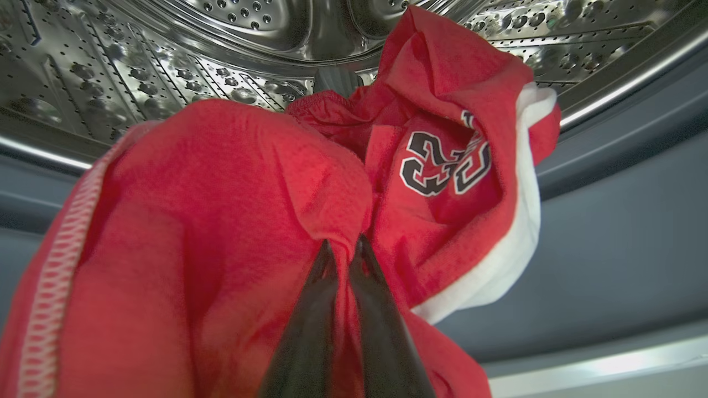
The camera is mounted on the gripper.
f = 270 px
Query: State how much farther from the camera the point at (x=166, y=108) is than the point at (x=402, y=78). Answer in millimeters. No need to be exact. Just the number.
Result: 111
Query: How far back from the lens is the point at (x=404, y=84) in millimeters? No need to be exact. Just the number.
Result: 124
Query: i need the depth for the point at (x=439, y=39)
Answer in millimeters. No need to be exact. Just the number.
Result: 130
Query: How far are the point at (x=404, y=84) and the point at (x=402, y=78) from each other in millimeters? No need to be exact. Just the number.
Result: 4
